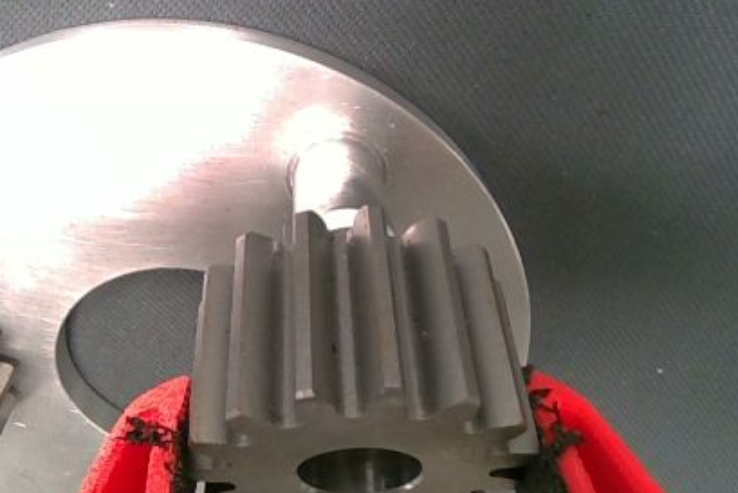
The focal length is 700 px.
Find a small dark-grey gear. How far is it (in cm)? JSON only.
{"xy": [361, 396], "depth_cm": 7.4}
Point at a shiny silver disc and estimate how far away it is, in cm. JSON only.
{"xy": [89, 156], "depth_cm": 11.7}
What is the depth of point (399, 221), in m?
0.122
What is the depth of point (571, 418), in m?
0.076
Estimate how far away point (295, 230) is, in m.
0.086
